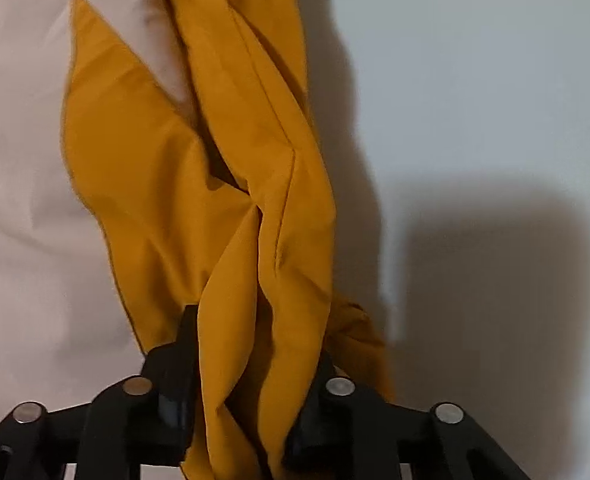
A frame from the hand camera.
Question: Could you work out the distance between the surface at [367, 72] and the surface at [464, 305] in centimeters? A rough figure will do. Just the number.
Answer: 10

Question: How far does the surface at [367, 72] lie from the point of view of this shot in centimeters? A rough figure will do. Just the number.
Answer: 14

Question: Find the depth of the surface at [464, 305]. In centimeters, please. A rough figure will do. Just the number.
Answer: 12

